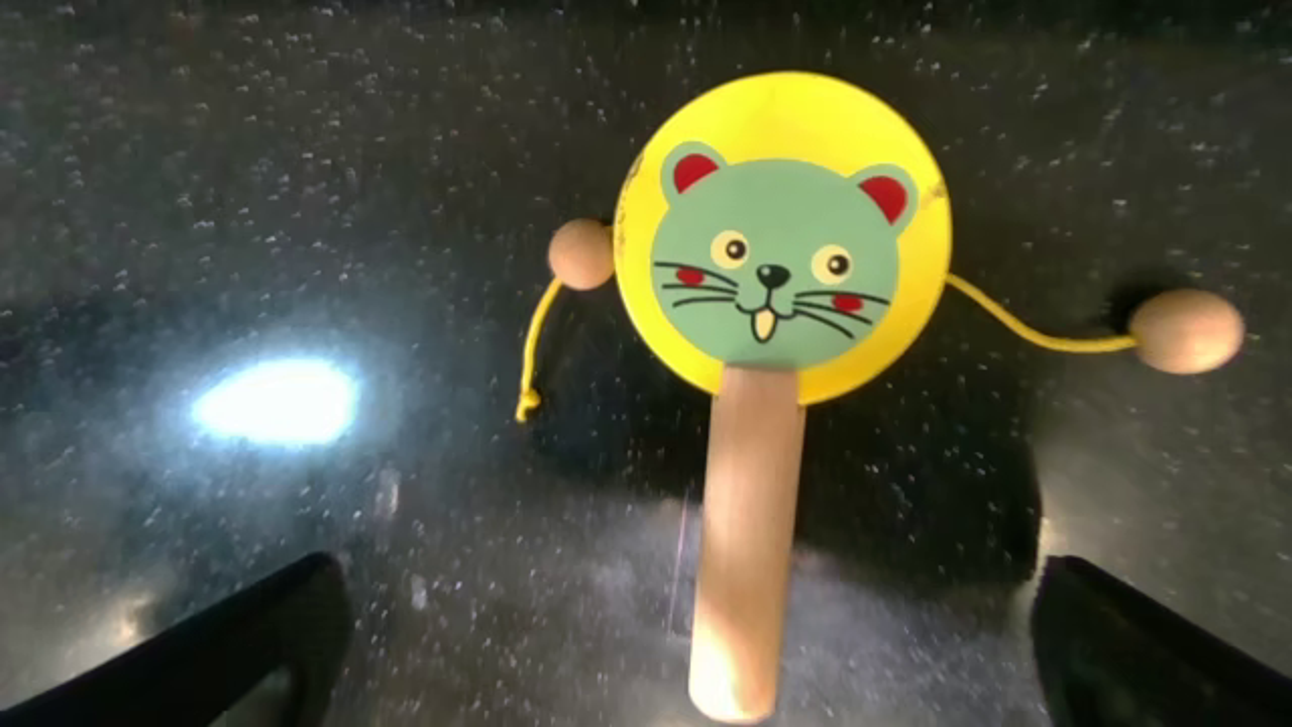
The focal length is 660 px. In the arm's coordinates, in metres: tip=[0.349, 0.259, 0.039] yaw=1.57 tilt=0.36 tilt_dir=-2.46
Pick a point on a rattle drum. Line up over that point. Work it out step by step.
Rattle drum: pixel (776, 241)
Spot straight below the gripper: (677, 530)
Gap right in the image ≈ 0.015 m
Gap up in the image ≈ 0.053 m
Image right, in the arm's axes = (cos(yaw), sin(yaw)) = (cos(1.57), sin(1.57)) = (0.001, 1.000)
Image up, in the arm's axes = (-sin(yaw), cos(yaw)) = (-1.000, 0.001)
Move = gap right * image right + gap up * image up = 0.015 * (0.001, 1.000) + 0.053 * (-1.000, 0.001) = (-0.053, 0.015) m
Target = tip + move = (0.349, 0.259) + (-0.053, 0.015) = (0.296, 0.274) m
Length of the move = sqrt((-0.053)^2 + 0.015^2) = 0.055 m
Already lined up (within 0.02 m)? 0.055 >= 0.02, so no
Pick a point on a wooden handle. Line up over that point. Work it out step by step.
Wooden handle: pixel (741, 546)
Spot straight below the gripper: (677, 530)
Gap right in the image ≈ 0.013 m
Gap up in the image ≈ 0.009 m, ignoring height (the point only appears below the landing spot because of the viewpoint)
Image right, in the arm's axes = (cos(yaw), sin(yaw)) = (cos(1.57), sin(1.57)) = (0.001, 1.000)
Image up, in the arm's axes = (-sin(yaw), cos(yaw)) = (-1.000, 0.001)
Move = gap right * image right + gap up * image up = 0.013 * (0.001, 1.000) + 0.009 * (-1.000, 0.001) = (-0.009, 0.013) m
Target = tip + move = (0.349, 0.259) + (-0.009, 0.013) = (0.340, 0.272) m
Length of the move = sqrt((-0.009)^2 + 0.013^2) = 0.016 m
Already lined up (within 0.02 m)? 0.016 < 0.02, so yes
